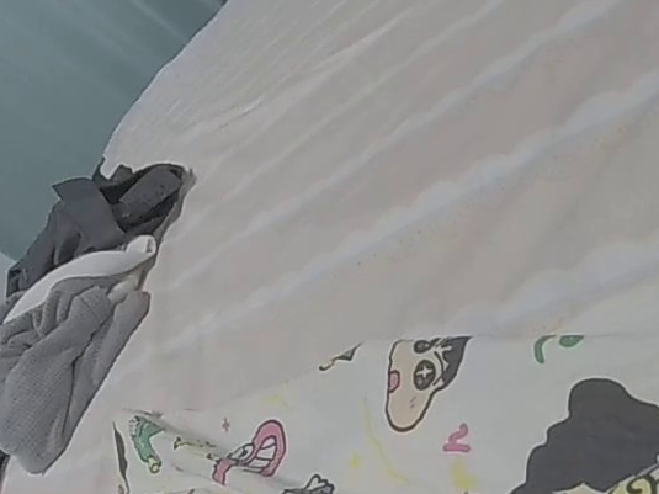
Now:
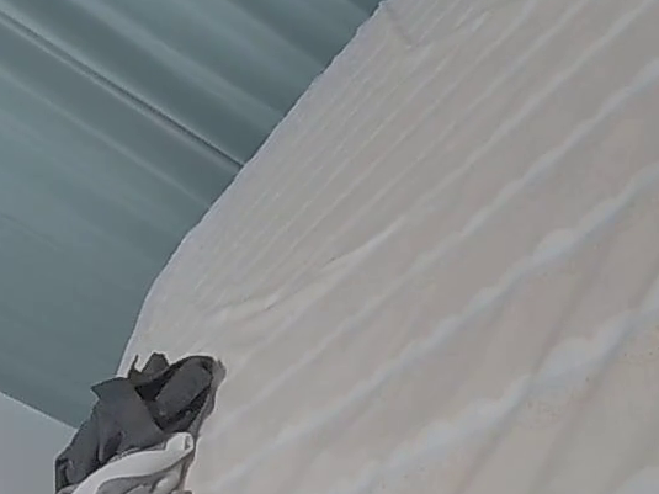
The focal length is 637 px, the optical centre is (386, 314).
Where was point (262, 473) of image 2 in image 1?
[230, 264]
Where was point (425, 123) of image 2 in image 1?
out of view
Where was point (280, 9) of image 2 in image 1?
out of view
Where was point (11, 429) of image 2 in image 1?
out of view
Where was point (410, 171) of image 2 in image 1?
out of view
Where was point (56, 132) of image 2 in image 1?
out of view
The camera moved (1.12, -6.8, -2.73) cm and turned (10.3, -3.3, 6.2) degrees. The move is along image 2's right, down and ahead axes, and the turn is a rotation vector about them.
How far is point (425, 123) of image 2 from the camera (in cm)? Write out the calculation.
Same point in image 1: out of view, so can't triangulate
Depth: about 59.8 cm
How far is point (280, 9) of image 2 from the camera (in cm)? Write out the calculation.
Same point in image 1: out of view, so can't triangulate
Depth: about 144.8 cm
